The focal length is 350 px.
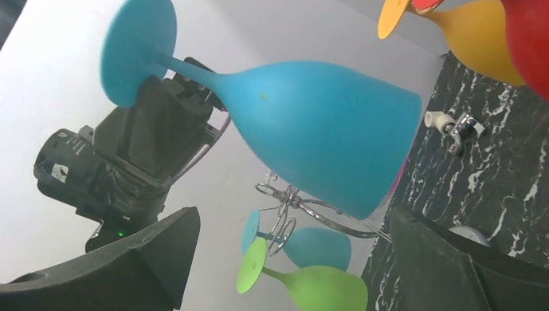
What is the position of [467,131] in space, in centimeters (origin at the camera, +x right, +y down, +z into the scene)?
(38.5, -4.9, 66.3)

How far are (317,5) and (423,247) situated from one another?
88.5 centimetres

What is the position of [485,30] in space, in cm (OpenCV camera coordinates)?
(21.0, -12.4, 33.2)

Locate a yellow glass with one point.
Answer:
(478, 29)

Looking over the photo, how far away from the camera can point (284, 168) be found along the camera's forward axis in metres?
0.190

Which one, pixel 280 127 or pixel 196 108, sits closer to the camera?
pixel 280 127

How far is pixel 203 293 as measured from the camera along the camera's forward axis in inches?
33.26

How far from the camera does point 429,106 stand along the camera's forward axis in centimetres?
85.4

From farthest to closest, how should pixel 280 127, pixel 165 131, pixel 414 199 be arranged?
pixel 414 199, pixel 165 131, pixel 280 127

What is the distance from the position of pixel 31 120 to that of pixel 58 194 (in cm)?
55.6

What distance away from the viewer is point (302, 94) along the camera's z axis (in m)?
0.179

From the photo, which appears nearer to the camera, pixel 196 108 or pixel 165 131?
pixel 165 131

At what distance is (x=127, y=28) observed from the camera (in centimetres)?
19.4

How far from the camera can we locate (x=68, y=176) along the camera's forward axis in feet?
1.093

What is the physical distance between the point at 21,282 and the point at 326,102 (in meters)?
0.140

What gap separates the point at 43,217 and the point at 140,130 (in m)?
0.710

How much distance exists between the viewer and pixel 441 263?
3.63 inches

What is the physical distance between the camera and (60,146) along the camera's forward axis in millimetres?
337
